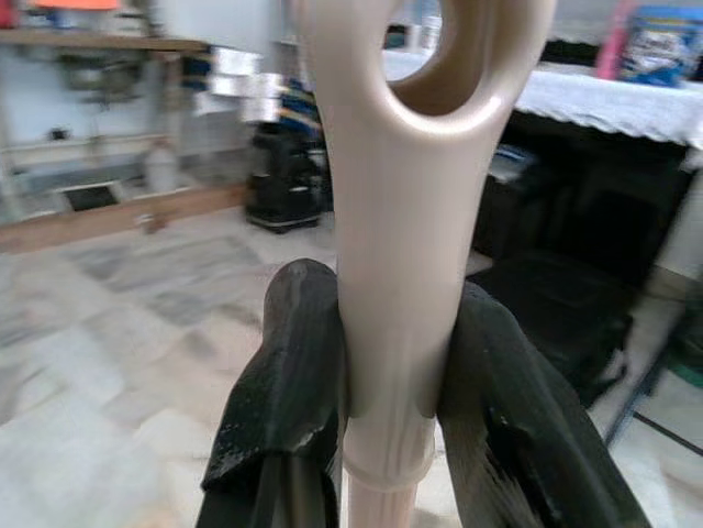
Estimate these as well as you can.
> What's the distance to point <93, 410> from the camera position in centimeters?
~96 cm
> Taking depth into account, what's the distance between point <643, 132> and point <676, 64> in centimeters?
~18 cm
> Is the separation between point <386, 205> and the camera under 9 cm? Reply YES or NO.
YES
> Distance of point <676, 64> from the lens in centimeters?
~105 cm
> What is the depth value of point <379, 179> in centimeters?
~6 cm
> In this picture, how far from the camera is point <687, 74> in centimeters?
~108 cm
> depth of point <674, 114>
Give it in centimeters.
~101 cm
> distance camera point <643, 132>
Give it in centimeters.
~106 cm
